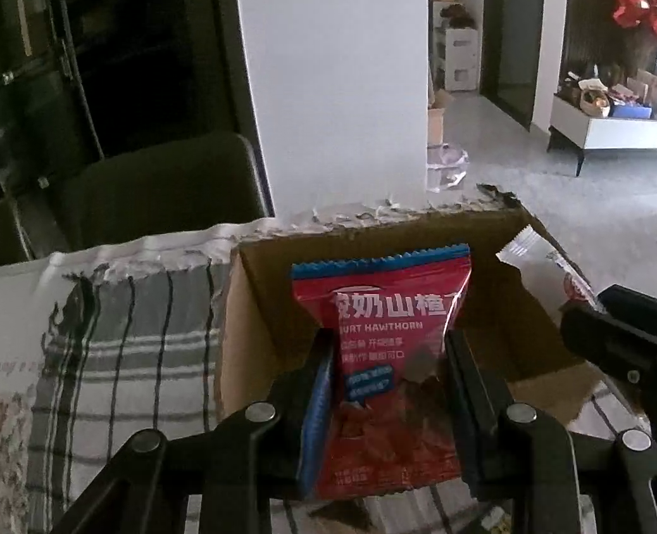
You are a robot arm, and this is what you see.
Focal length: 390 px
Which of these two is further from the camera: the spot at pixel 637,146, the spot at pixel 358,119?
spot at pixel 637,146
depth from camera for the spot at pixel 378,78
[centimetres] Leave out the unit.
117
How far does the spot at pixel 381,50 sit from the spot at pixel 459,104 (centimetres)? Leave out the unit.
208
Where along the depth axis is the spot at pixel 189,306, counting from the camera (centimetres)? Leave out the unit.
46
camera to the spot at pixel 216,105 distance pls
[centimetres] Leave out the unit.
131
